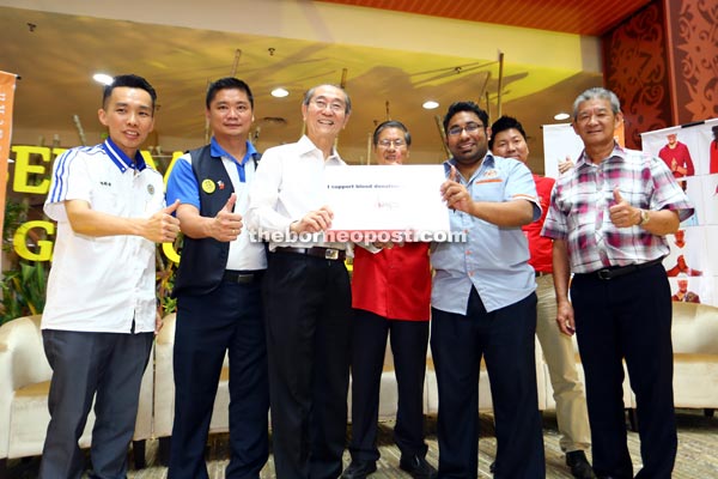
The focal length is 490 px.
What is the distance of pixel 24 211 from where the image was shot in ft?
14.3

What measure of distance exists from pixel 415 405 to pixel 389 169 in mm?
1241

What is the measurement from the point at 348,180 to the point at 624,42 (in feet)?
16.5

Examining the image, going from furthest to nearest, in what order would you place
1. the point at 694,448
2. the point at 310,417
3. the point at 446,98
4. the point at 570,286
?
the point at 446,98
the point at 694,448
the point at 570,286
the point at 310,417

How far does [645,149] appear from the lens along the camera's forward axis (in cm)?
421

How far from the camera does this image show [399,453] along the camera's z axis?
2.90 metres

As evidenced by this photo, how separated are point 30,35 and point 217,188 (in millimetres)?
4568

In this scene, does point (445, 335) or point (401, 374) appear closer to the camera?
point (445, 335)

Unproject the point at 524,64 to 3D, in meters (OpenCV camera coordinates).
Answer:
(1.94, -2.05, 5.79)

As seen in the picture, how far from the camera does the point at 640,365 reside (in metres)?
2.01

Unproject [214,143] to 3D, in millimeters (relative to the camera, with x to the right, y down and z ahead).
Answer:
(-623, -417, 2139)

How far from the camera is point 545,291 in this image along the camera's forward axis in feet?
8.50

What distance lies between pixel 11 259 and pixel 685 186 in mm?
5877

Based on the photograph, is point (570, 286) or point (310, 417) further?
point (570, 286)

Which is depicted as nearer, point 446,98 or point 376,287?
point 376,287

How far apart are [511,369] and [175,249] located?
10.2ft

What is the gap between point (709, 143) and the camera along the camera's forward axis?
12.7 ft

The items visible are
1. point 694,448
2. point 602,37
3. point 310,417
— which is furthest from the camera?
point 602,37

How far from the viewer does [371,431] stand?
8.06 feet

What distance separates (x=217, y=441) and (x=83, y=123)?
21.7 feet

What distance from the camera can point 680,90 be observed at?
4773 mm

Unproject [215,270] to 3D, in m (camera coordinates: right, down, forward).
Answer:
(-0.57, 0.12, 1.97)

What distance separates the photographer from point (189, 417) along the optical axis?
1956 millimetres
